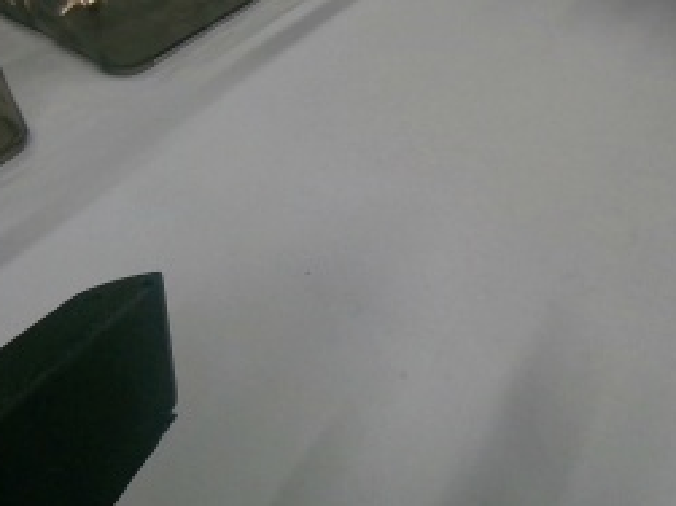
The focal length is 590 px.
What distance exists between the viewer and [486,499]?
0.429ft

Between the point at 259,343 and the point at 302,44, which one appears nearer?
the point at 259,343

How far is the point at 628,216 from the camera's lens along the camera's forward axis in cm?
18.9

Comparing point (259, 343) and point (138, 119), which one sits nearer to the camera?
point (259, 343)

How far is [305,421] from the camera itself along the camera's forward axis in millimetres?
141

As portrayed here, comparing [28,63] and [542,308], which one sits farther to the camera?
[28,63]

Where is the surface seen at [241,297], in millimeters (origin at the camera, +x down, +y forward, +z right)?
(12, 162, -26)

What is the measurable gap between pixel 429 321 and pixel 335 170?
6.3 cm

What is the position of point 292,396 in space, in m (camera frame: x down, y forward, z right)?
(0.035, 0.144, -0.011)

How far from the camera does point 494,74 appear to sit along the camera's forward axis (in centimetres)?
23.4

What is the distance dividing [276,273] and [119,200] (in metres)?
0.053

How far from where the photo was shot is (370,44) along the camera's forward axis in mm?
241

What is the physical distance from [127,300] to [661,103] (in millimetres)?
233

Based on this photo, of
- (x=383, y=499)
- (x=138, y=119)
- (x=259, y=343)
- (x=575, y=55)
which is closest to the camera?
(x=383, y=499)

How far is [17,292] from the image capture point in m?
0.159

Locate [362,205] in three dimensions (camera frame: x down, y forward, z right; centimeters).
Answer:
(-1.5, 18.4, 0.8)

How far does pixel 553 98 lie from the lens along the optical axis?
0.745 feet

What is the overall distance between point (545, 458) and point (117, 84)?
184 mm

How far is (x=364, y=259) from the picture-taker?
0.172m

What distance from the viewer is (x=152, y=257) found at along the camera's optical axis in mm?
169

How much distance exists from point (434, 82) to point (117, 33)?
114 millimetres

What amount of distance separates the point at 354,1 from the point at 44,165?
14.8cm

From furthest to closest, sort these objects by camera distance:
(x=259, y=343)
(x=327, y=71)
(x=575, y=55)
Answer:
1. (x=575, y=55)
2. (x=327, y=71)
3. (x=259, y=343)
